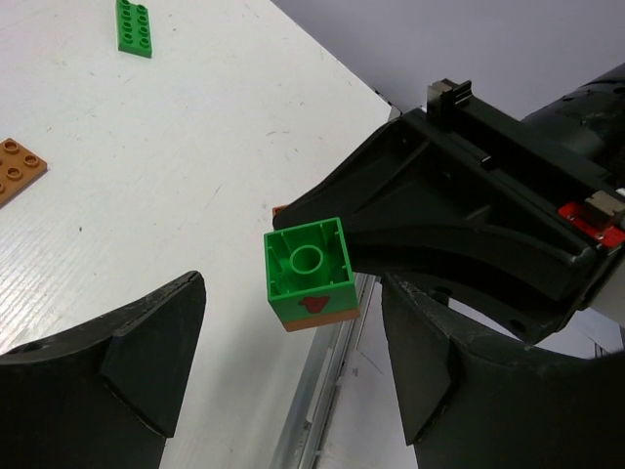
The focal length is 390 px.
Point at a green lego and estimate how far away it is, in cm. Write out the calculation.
Pixel: (133, 38)
Edge pixels: (117, 29), (148, 27)
Apparent size = sqrt((148 - 117)**2 + (29 - 27)**2) = 31 px
True size ~ 3.1 cm
Distance from the camera = focal length * true size / apparent size = 390 * 3.1 / 31 = 39.0 cm
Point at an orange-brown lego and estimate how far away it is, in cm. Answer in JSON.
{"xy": [22, 166], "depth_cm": 28.8}
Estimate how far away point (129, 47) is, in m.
0.387
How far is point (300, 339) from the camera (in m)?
0.369
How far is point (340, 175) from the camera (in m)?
0.183
